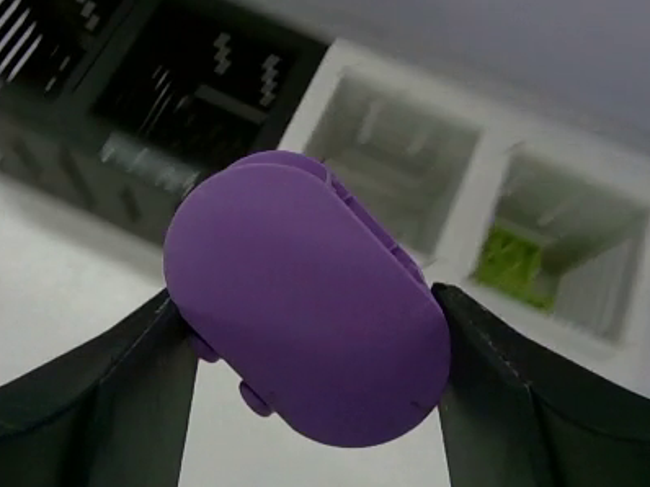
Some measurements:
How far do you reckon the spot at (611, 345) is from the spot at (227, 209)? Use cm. Approx. 22.2cm
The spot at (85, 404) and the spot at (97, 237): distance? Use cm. Approx. 33.4cm
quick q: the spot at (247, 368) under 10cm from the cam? No
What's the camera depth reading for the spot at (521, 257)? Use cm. Approx. 38.7cm
